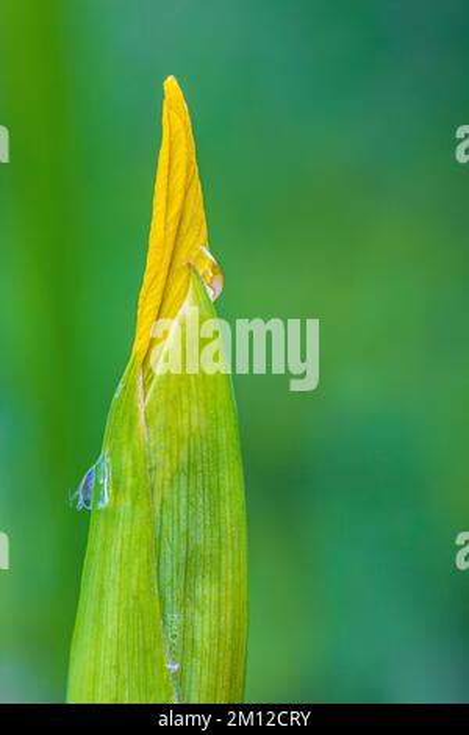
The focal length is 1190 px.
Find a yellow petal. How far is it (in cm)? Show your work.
Position in the image: (171, 221)
Edges: (143, 358), (177, 83)
Span in the image = √((177 − 143)² + (358 − 83)²) = 277 px
True span ≈ 2.4 cm
Distance = focal length × true span / span in the image = 1190 × 2.4 / 277 = 10.3 cm
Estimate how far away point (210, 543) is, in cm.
10.9
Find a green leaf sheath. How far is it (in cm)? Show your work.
Position in the image: (166, 544)
Edges: (153, 701), (194, 272)
Span in the image = √((194 − 153)² + (701 − 272)²) = 431 px
True span ≈ 3.9 cm
Distance = focal length × true span / span in the image = 1190 × 3.9 / 431 = 10.8 cm
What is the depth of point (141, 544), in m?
0.107
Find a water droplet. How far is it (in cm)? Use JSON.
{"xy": [94, 485], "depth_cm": 10.9}
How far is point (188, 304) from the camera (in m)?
0.107
